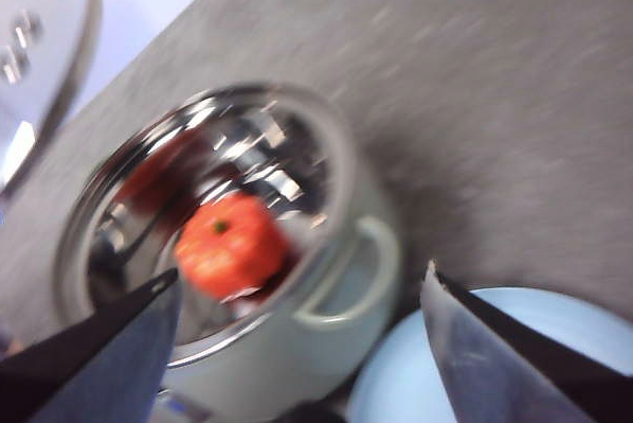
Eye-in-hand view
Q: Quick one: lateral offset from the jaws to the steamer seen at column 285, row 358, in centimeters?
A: Left: 1.0cm.
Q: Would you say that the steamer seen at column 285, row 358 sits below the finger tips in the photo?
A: Yes.
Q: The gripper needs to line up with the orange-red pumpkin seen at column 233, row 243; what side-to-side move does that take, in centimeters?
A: Left: 4.9cm.
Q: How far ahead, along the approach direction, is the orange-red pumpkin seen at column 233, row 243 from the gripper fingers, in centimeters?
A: 18.7cm.
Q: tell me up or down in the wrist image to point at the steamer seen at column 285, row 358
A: Down.
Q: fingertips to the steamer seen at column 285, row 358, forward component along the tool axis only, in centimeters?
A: 11.0cm.
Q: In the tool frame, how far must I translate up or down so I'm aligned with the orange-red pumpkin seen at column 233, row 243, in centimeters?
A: Down: 8.7cm.
